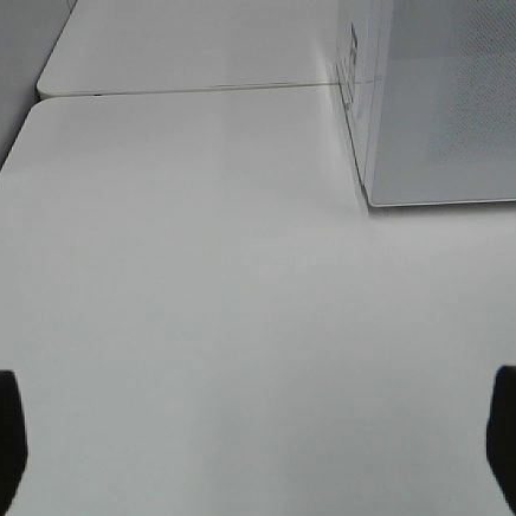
Right now, the microwave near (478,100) is 402mm from the gripper tips.
